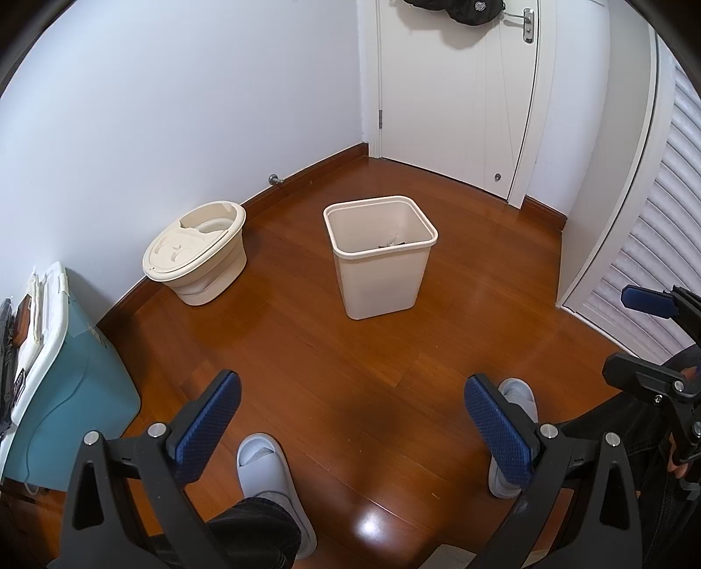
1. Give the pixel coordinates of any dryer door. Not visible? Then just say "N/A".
N/A
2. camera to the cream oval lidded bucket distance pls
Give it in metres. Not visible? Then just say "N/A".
~0.64 m
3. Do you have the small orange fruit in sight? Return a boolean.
False
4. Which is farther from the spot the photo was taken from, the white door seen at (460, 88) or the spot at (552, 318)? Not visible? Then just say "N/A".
The white door seen at (460, 88)
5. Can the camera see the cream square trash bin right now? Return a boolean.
True
